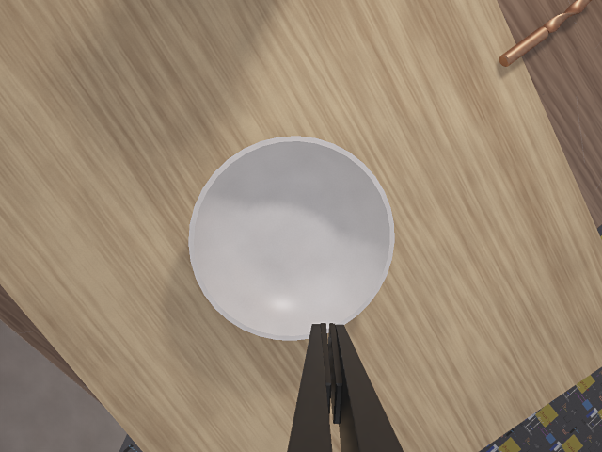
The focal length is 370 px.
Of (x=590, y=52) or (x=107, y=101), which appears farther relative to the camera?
(x=590, y=52)

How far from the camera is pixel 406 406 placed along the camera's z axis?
0.956ft

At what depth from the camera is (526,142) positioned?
0.27m

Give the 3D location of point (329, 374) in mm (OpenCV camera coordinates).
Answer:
(8, 42, 107)

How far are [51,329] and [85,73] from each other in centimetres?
16.4

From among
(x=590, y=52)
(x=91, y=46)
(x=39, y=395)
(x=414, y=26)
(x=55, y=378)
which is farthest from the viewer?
(x=55, y=378)

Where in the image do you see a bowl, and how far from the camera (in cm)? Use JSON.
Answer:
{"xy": [291, 237], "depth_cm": 25.5}

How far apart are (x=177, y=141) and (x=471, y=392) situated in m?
0.29

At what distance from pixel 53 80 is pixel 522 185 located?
1.064 ft

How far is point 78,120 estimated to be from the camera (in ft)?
0.75

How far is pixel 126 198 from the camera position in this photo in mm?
239

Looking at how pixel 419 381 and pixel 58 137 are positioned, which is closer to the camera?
pixel 58 137

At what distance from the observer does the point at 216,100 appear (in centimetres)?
23.9

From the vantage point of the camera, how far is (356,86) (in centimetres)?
25.0

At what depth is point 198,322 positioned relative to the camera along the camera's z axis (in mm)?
258

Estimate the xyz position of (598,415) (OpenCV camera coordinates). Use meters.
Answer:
(1.193, 0.759, 1.492)

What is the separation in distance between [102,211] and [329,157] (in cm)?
14.9

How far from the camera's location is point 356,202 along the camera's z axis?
9.78 inches
